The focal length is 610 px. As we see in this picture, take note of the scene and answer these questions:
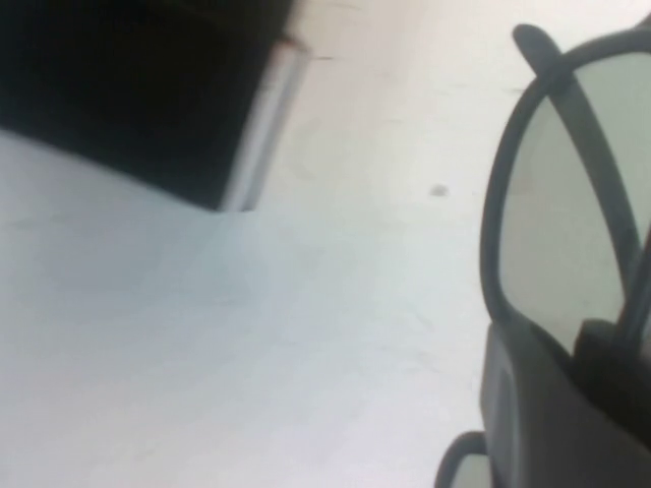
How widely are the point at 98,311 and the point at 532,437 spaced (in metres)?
0.24

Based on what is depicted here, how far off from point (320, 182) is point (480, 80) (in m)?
0.07

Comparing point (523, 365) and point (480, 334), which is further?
point (480, 334)

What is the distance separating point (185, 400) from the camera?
0.916 feet

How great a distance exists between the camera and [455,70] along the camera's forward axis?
0.24 meters

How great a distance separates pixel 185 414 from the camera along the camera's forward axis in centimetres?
28.0

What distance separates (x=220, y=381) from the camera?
0.28 metres

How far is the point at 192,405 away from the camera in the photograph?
27.9 centimetres

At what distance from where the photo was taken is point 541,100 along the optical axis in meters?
0.24

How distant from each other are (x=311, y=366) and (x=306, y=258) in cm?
4.8

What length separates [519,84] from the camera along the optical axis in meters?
0.24

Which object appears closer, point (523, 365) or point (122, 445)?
point (523, 365)

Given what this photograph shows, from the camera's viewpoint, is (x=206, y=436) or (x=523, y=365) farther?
(x=206, y=436)

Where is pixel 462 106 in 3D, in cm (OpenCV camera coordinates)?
(5.8, -5.8, 24.5)

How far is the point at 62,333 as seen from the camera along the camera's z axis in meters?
0.29

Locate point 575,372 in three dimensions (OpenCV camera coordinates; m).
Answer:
(0.049, 0.023, 0.117)

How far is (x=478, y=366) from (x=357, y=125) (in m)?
0.11
